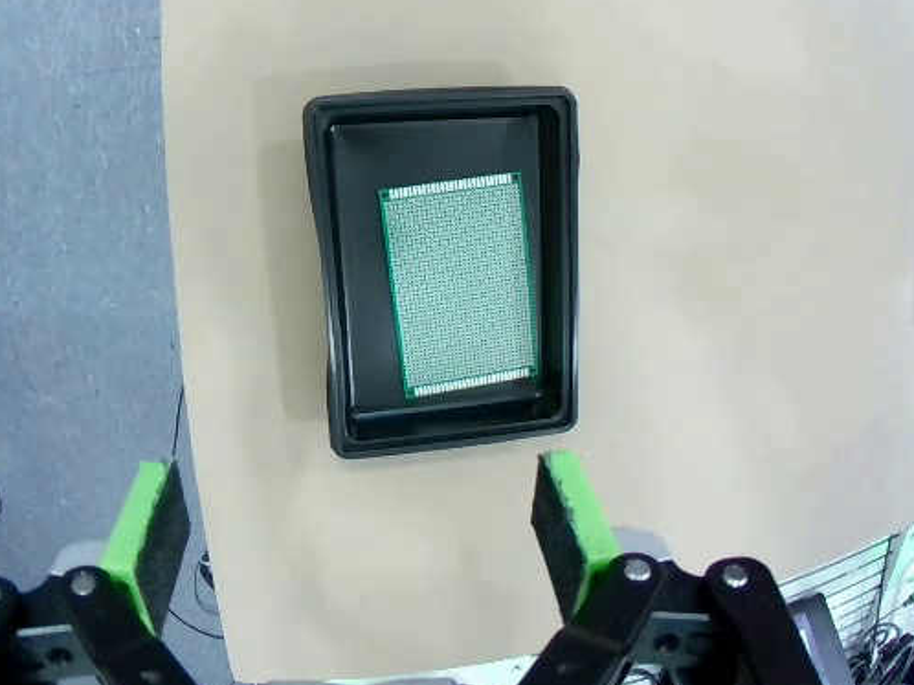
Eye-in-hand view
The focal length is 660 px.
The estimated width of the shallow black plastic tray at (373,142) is 13.2 cm.
